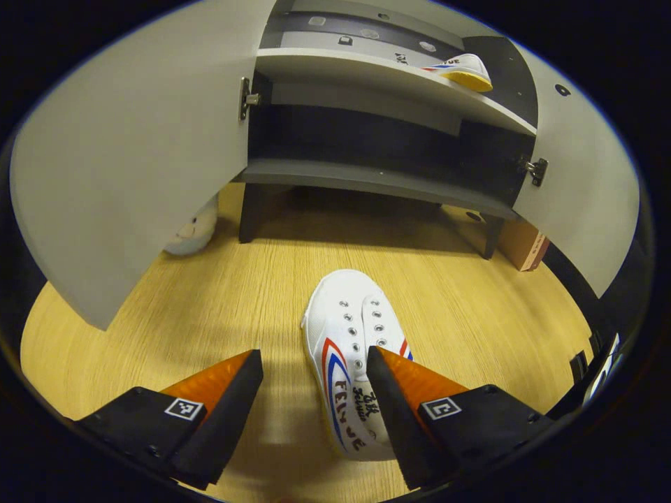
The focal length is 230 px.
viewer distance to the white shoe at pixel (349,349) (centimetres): 19
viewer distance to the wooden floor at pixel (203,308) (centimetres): 24
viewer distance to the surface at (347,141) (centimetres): 46
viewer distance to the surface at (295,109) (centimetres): 40
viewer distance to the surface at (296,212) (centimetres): 45
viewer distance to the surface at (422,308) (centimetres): 30
